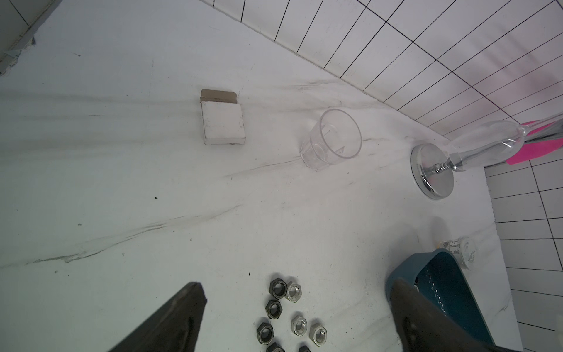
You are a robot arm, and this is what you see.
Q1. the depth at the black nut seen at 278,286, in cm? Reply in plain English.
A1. Close to 30.1 centimetres.

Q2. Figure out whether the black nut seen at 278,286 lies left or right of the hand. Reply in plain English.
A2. Easy: left.

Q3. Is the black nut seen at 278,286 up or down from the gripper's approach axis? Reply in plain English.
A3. The gripper should go down.

